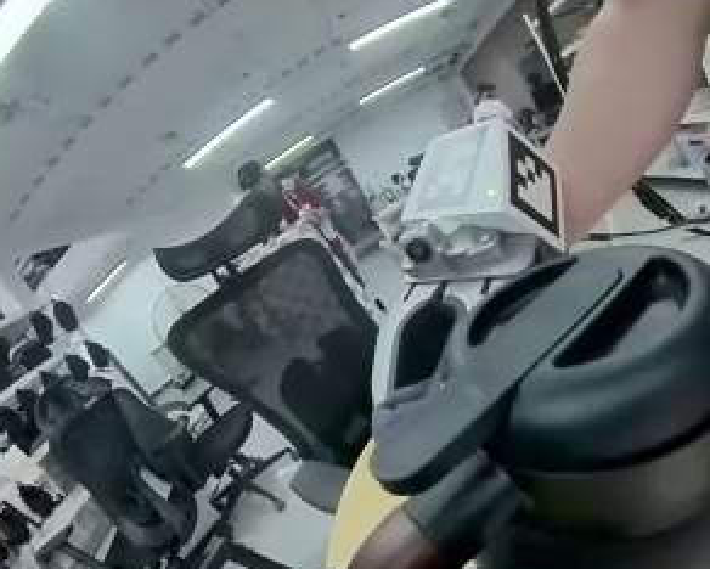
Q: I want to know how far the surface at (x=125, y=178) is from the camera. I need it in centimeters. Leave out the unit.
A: 432.8
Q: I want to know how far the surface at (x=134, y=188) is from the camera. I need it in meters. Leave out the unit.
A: 4.788
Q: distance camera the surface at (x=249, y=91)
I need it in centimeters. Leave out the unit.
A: 448.0
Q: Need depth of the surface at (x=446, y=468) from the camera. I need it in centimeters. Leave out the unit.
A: 7.0
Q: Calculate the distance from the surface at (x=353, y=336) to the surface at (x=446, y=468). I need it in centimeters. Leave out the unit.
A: 100.8
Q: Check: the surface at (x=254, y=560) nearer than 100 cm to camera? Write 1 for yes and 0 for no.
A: 1
